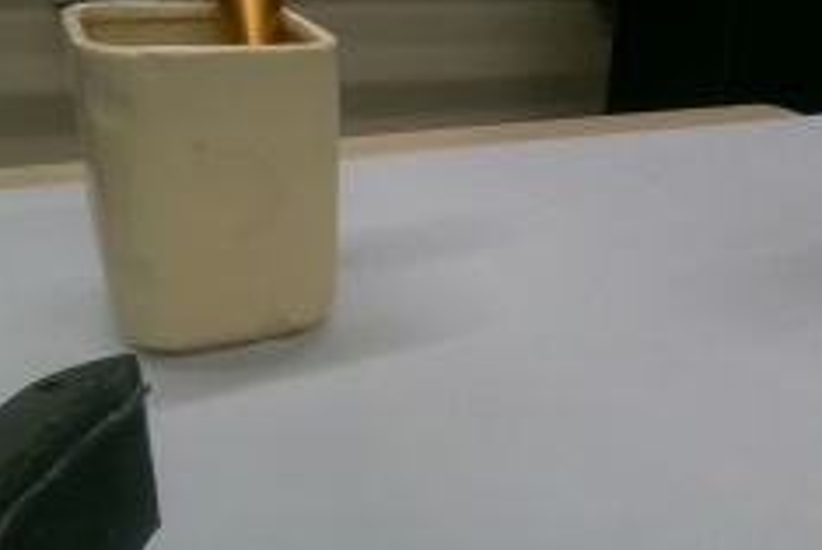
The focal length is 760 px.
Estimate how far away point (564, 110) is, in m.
1.984
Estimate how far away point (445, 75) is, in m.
1.763
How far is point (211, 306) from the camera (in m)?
0.271
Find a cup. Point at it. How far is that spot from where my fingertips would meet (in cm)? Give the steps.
Where the fingertips would meet: pixel (495, 383), depth ~ 11.4 cm
Cup: pixel (204, 190), depth ~ 24.6 cm
Forward = object depth - fingertip depth = 24.6 - 11.4 = 13.2 cm
Right of the fingertips ~ -8.3 cm
Down from the fingertips ~ -5.3 cm
Total distance = sqrt(forward**2 + right**2 + down**2) = sqrt(13.2**2 + (-8.3)**2 + (-5.3)**2) = 16.5 cm
